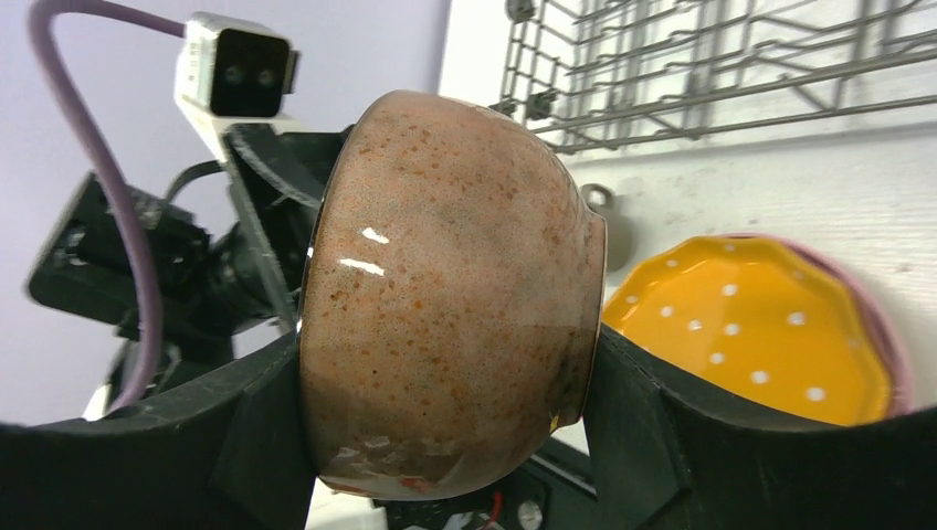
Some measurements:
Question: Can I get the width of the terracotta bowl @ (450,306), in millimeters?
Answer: about 68 mm

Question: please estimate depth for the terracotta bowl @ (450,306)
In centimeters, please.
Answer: about 9.7 cm

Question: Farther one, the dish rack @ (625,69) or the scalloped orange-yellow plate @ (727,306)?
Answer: the dish rack

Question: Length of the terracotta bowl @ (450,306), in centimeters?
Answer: about 9.6 cm

